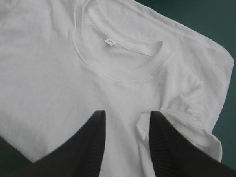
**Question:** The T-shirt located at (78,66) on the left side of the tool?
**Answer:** yes

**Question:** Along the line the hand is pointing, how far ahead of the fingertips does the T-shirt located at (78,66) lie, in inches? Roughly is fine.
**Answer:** 8 in

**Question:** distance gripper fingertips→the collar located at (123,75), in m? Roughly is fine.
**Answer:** 0.20 m

